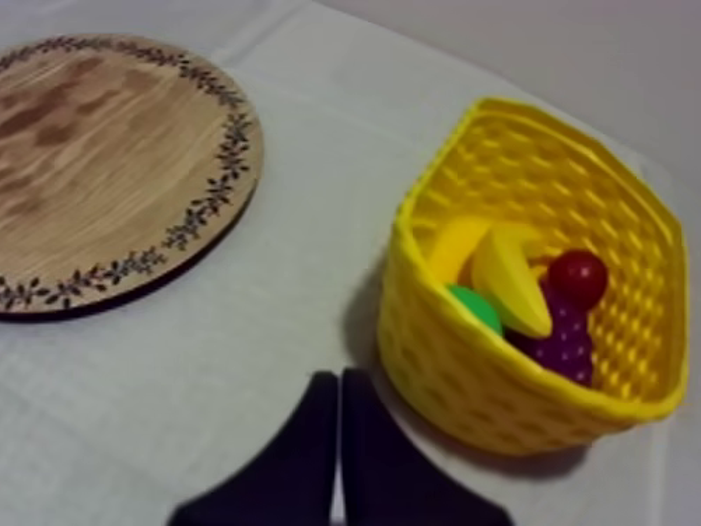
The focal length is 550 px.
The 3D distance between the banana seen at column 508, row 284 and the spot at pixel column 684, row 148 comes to 43.1 centimetres.
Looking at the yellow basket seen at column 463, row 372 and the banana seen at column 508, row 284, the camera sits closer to the yellow basket.
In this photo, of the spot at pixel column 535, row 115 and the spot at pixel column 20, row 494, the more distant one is the spot at pixel column 535, row 115.
